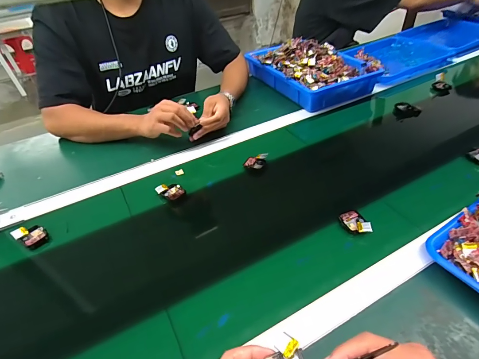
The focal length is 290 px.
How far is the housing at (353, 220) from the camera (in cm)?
47.6
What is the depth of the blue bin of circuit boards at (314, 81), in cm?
85.0
